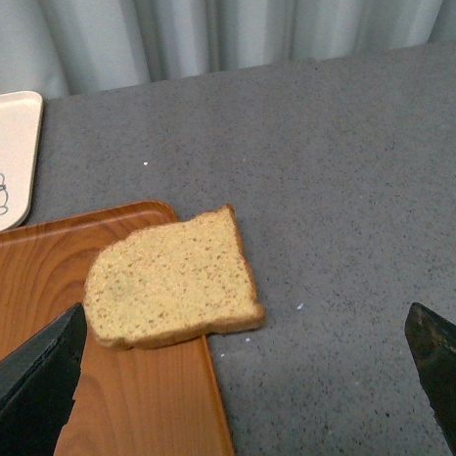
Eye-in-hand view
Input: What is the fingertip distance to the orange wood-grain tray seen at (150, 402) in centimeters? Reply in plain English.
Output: It's 22.3 cm.
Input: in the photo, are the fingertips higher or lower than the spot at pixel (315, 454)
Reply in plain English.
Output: The fingertips are higher in the photo.
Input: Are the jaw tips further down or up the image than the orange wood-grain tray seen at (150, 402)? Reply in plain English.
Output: In the image, the jaw tips appear further up.
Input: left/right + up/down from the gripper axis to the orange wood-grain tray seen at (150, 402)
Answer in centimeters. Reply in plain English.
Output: It's 5.0 cm to the left and 18.8 cm down in the gripper's frame.
